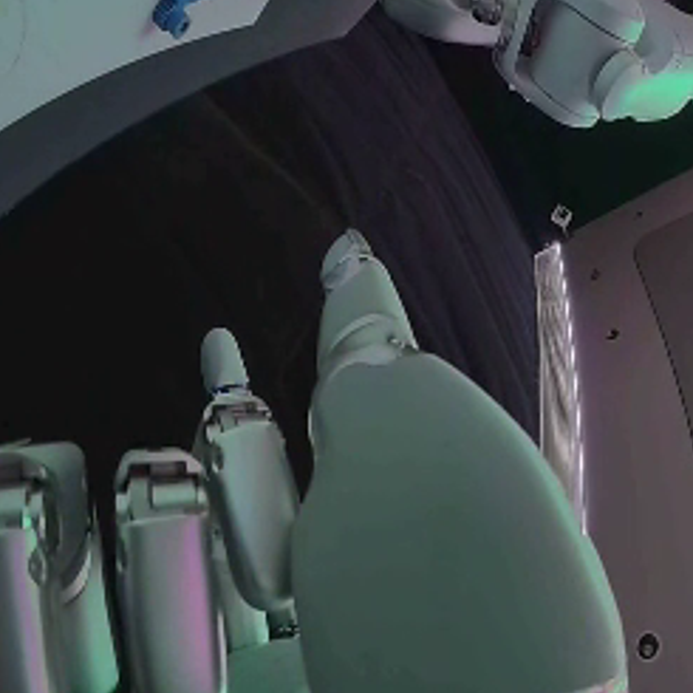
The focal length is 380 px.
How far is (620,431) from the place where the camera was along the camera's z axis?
1.524 meters

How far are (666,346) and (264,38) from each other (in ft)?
6.814

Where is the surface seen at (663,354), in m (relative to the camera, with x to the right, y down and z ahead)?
(1.595, -0.020, 1.550)

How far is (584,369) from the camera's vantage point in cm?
193.2

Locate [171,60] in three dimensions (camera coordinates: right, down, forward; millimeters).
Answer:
(-150, -208, 286)

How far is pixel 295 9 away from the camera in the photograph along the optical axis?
0.417 metres

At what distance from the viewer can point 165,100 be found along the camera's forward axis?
336 mm

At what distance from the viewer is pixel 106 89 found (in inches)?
9.10

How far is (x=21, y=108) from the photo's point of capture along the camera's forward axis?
0.509 feet

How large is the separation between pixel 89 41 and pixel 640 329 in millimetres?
2368

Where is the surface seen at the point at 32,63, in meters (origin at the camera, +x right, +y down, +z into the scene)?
(-0.161, -0.127, 0.141)

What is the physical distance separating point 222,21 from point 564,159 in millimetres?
3077

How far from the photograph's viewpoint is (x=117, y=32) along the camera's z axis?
0.615 feet

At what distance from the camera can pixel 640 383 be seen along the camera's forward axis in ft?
5.176

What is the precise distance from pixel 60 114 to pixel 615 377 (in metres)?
2.227

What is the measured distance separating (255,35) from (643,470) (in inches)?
71.26

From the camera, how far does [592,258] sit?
2.449 m
